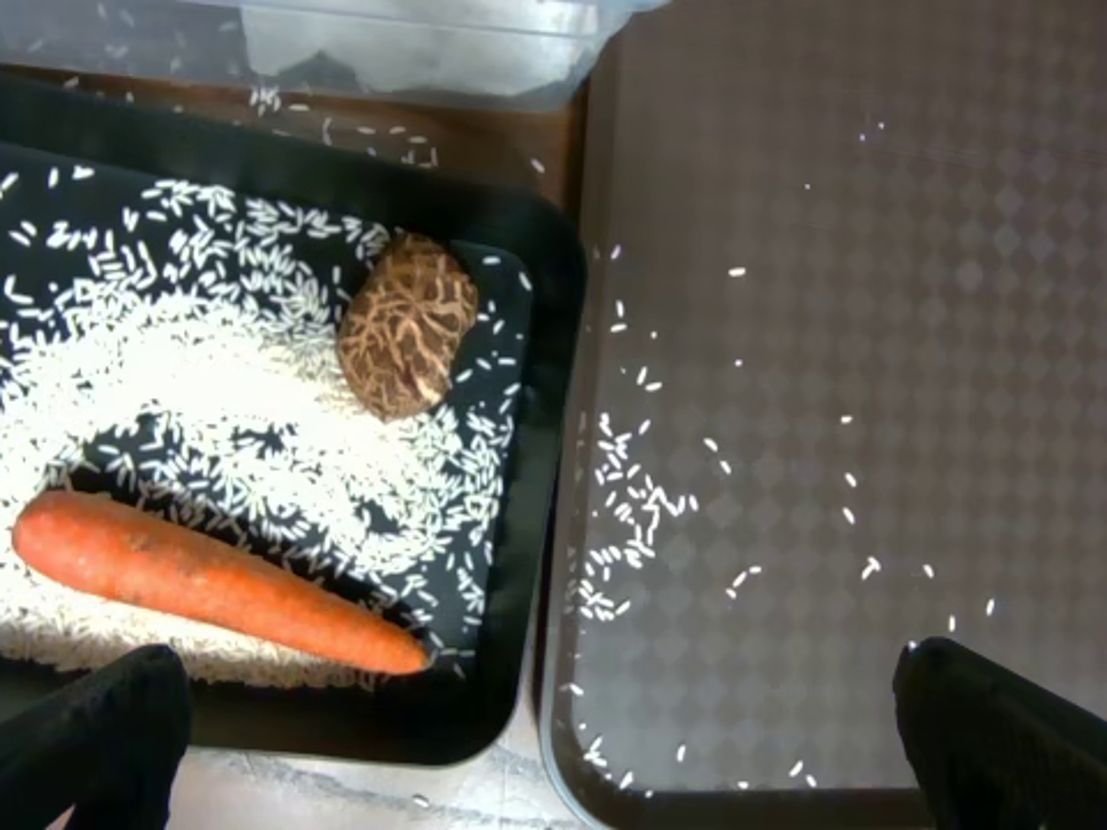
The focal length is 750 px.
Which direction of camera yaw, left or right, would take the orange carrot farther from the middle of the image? right
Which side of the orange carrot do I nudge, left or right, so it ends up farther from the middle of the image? right
